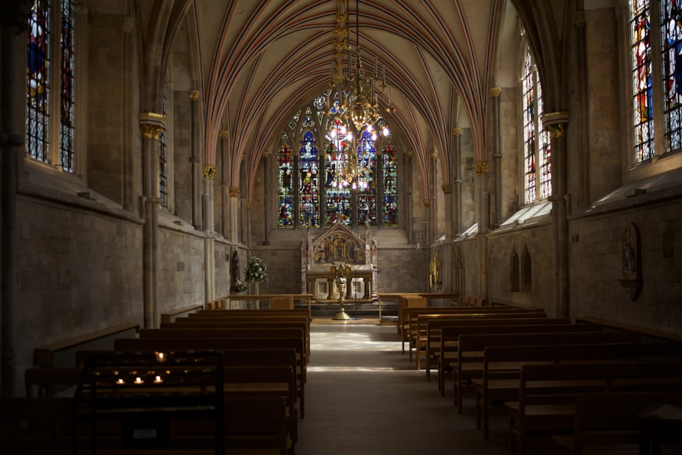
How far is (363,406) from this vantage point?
8.48 meters

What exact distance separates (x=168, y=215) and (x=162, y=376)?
14.5 metres

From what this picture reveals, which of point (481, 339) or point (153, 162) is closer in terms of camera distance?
point (481, 339)

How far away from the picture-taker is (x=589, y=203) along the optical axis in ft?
43.1

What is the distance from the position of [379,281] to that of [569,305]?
787 inches

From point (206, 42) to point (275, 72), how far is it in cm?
691

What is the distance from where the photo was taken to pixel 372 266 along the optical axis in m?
31.5

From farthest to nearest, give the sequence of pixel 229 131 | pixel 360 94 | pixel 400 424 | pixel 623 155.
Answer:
pixel 229 131
pixel 360 94
pixel 623 155
pixel 400 424

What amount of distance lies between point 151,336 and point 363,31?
63.3ft

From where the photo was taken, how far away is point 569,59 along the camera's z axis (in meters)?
14.0

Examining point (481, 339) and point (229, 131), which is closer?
point (481, 339)

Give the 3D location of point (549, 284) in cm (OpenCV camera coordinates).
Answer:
(460, 125, 1508)

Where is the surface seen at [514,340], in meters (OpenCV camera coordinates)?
(2.08, 1.36, 8.19)

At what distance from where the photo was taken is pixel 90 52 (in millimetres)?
13312

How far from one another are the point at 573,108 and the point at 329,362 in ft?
23.2

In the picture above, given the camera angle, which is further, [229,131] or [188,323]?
[229,131]

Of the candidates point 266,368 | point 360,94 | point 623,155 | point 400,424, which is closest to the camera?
point 266,368

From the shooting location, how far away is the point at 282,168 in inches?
1355

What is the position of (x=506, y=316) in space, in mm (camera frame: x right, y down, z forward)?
(2997, 1619, 12375)

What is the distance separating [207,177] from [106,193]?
8.20 meters

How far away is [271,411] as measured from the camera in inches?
180

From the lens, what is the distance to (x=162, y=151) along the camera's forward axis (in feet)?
61.8

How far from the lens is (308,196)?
34.5 m
